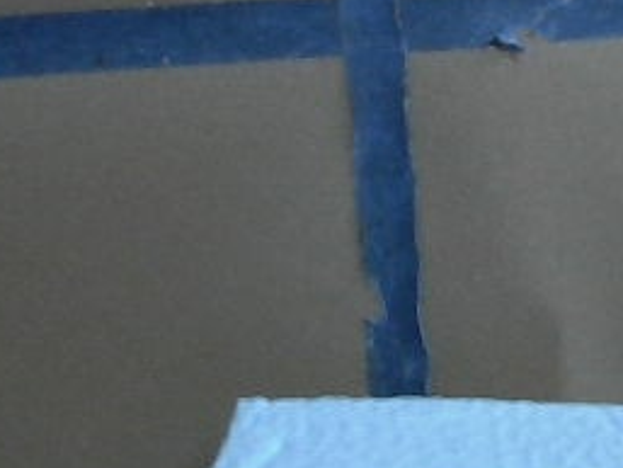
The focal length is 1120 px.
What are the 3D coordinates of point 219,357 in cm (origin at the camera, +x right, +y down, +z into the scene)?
(-1.4, 1.9, 18.0)

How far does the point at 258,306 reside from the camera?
7.08 inches

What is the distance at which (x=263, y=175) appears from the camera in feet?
0.586

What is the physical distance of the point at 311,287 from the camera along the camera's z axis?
18.0 centimetres

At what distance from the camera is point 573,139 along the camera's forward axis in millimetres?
179

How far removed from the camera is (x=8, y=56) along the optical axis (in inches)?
6.96

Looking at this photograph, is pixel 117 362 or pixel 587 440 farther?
pixel 117 362

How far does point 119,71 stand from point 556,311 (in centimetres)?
7.9

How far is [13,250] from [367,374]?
5.9cm

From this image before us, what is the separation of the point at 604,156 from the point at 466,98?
0.080 ft

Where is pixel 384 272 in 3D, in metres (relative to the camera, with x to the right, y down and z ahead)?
(0.012, 0.006, 0.180)

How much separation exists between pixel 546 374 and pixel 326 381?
0.035 meters

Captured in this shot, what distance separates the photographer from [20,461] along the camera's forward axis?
181mm

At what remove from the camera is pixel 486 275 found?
0.180 m

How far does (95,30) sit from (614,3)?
84 millimetres

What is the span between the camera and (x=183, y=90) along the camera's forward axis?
0.177 meters

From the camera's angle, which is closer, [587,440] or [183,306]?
[587,440]

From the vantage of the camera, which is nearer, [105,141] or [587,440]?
[587,440]

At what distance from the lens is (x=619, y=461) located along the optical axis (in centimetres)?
15.0

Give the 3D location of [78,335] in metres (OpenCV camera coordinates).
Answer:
(-0.036, 0.016, 0.180)

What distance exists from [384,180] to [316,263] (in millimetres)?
17
